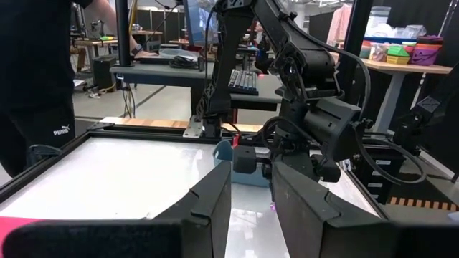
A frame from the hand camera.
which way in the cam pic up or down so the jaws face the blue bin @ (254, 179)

Down from the camera's view.

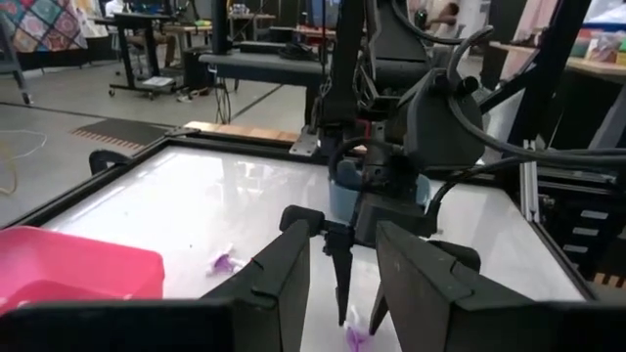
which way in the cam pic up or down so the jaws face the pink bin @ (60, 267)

Down from the camera's view.

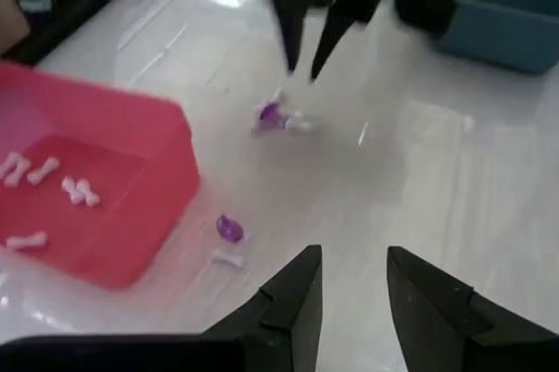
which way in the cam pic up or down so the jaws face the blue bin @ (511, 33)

Up from the camera's view.

